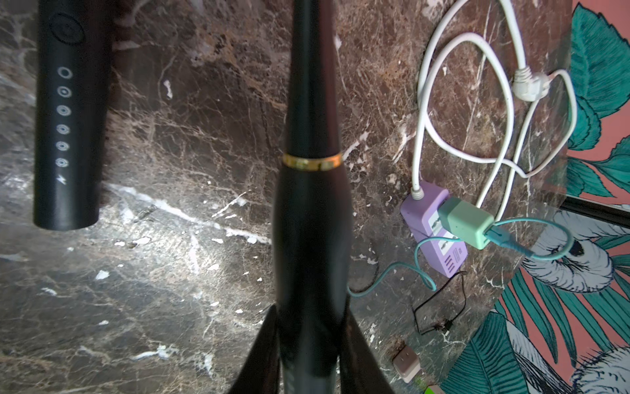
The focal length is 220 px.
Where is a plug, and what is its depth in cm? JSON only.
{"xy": [405, 361], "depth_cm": 39.0}
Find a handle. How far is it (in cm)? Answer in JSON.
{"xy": [75, 22], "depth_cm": 9.4}
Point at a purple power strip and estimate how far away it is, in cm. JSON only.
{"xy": [445, 253], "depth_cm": 30.4}
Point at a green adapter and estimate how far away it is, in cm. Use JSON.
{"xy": [464, 219], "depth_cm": 23.3}
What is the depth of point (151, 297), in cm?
16.5
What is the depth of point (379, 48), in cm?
19.3
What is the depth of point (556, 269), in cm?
61.6
